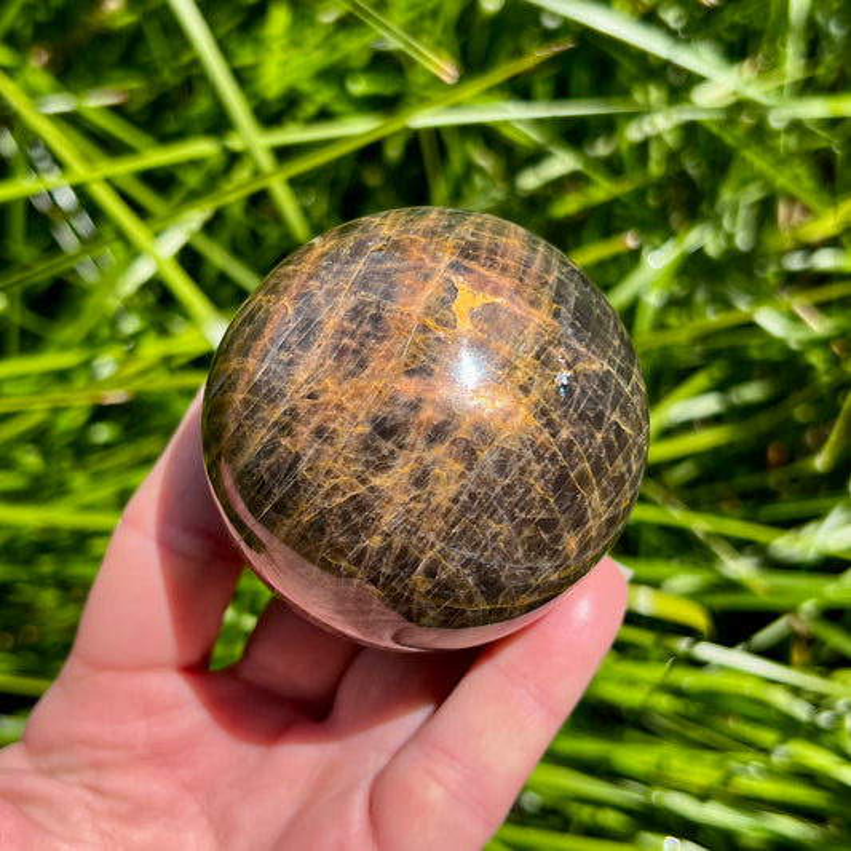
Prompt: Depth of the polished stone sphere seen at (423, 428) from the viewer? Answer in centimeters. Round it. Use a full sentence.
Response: The distance from the camera to the polished stone sphere seen at (423, 428) is 23 cm.

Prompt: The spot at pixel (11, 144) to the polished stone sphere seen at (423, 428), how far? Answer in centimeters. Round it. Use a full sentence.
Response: The vector from the spot at pixel (11, 144) to the polished stone sphere seen at (423, 428) has a length of 13 cm.

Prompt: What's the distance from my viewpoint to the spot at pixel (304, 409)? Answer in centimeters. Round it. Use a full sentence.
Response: The z-distance from the camera to the spot at pixel (304, 409) is 24 cm.

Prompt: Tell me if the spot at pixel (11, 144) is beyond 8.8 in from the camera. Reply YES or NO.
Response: YES

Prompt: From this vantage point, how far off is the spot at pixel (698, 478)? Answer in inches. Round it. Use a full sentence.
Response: From where the picture was taken, the spot at pixel (698, 478) is about 13 in away.

